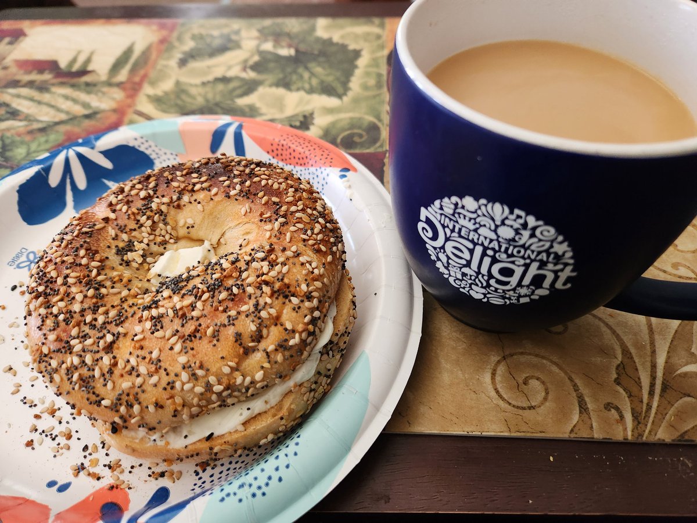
Estimate the camera's range to the everything bagel. 8.0 inches
Tell me how far into the scene the point at (x=351, y=201) sits, measured from the camera. 10.1 inches
How far does the point at (x=136, y=404) lie from the point of view of this shot? 7.6 inches
What's the distance from my viewpoint to the point at (x=408, y=413)? 8.1 inches
If I drew a straight line from the point at (x=351, y=201) to the everything bagel at (x=193, y=307), how long would it be? 3.2 inches
How far does the point at (x=408, y=413) sit from the point at (x=136, y=404)? 3.2 inches
